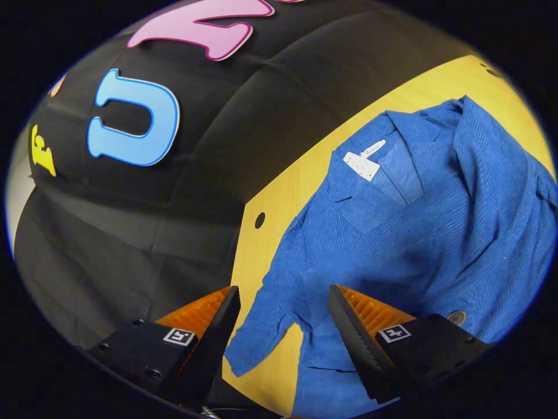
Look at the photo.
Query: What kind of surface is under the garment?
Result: A light wood-look tabletop
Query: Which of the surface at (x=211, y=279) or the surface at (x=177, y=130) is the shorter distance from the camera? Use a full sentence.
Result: Between the surface at (x=211, y=279) and the surface at (x=177, y=130), the one closer to the camera is the surface at (x=177, y=130).
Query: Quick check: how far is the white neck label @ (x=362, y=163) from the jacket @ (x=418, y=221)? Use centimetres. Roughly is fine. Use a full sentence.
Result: The direct distance between the white neck label @ (x=362, y=163) and the jacket @ (x=418, y=221) works out to 16 cm.
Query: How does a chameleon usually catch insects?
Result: It shoots out its long, sticky tongue to grab them.
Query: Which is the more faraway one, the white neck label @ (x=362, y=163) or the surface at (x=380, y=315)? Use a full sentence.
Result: Between the white neck label @ (x=362, y=163) and the surface at (x=380, y=315), the more distant from the lens is the white neck label @ (x=362, y=163).
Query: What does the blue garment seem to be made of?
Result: Textured woven fabric
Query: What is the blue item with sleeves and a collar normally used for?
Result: Wearing on the upper body
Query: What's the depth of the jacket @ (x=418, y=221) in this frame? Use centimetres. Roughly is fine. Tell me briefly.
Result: The jacket @ (x=418, y=221) lies at roughly 18 cm from the camera.
